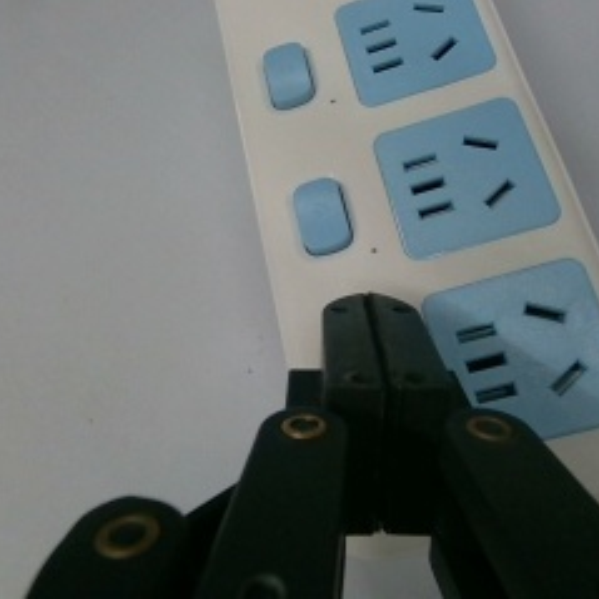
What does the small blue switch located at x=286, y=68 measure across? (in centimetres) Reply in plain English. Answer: Probably around 1.2 centimeters.
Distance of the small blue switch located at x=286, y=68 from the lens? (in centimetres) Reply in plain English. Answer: The depth is 13.9 centimeters.
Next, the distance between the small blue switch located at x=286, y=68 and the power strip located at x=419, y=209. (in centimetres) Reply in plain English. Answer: Just about 5.2 centimeters.
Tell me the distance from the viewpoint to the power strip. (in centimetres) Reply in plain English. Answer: It's roughly 12.2 centimeters from the lens.
